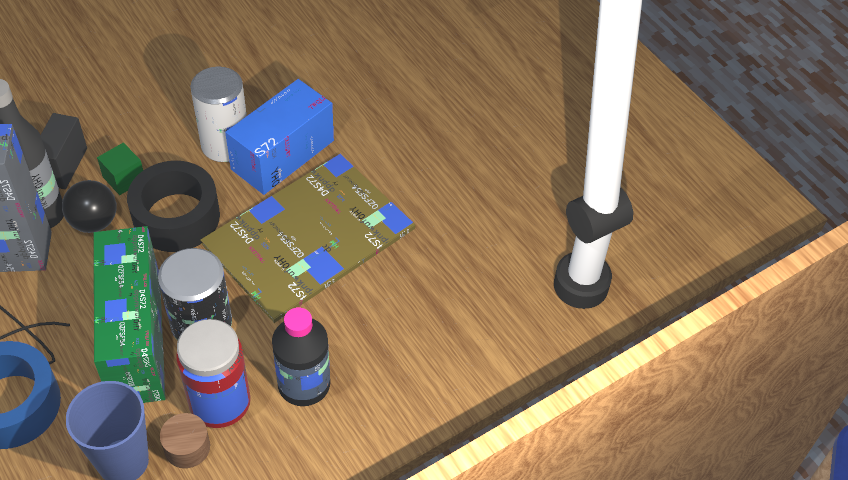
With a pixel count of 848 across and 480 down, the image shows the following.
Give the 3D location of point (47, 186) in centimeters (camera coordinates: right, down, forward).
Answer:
(-46.6, -6.6, 145.2)

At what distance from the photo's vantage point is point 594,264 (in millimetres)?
1404

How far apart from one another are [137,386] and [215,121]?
0.371 meters

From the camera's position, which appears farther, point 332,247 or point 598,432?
point 332,247

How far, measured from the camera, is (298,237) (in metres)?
1.498

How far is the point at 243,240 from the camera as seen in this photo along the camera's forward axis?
149.2 cm

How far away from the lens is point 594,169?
1.284m

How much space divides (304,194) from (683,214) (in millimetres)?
502

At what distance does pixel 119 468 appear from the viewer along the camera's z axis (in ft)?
4.122

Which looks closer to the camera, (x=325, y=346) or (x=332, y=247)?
(x=325, y=346)

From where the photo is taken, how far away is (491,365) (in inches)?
55.37

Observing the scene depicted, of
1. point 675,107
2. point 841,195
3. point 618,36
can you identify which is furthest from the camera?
point 841,195

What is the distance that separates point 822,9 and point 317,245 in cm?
179.3

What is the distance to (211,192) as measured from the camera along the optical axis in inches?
58.54

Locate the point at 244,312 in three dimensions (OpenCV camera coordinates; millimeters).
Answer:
(-220, 89, 1439)

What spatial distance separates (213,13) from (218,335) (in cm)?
66.2

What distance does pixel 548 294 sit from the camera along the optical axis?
1470 mm

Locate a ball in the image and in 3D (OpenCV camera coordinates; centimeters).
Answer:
(89, 206), at (-41.5, -4.2, 145.3)
